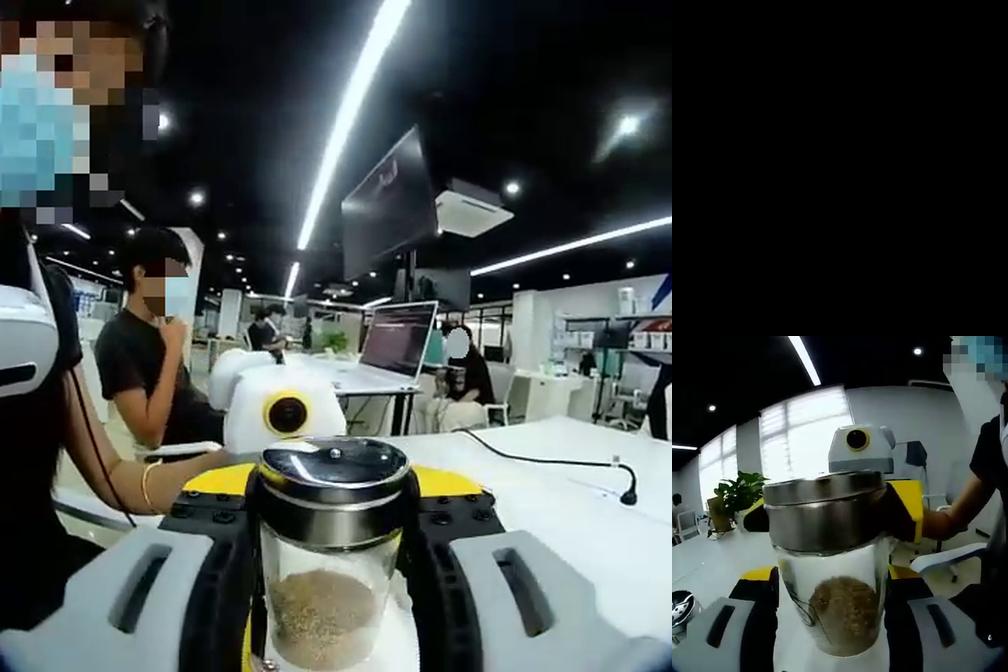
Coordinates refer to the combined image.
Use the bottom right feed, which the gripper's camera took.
the spot at (757,488) vs the spot at (736,562) closest: the spot at (736,562)
real distance the spot at (736,562) to the spot at (849,411): 2.42 metres
depth to the spot at (849,411): 2.03 metres
depth to the spot at (716,469): 2.48 metres
proximity winner the spot at (862,440) vs the spot at (831,397): the spot at (862,440)
